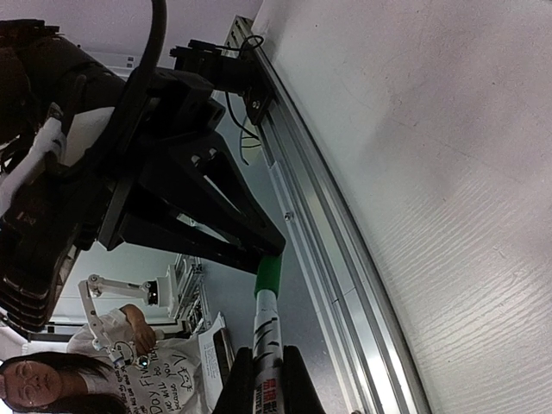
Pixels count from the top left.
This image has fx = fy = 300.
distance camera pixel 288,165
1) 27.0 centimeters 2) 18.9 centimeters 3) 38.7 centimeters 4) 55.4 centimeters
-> 3
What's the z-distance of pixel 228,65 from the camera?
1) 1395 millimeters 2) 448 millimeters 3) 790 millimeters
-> 2
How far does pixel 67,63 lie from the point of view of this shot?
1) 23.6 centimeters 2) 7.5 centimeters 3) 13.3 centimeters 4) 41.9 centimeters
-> 3
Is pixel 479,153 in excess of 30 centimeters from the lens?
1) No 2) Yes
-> 1
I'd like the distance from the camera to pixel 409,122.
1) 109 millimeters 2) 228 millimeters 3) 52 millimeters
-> 2
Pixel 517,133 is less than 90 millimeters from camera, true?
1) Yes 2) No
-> 2
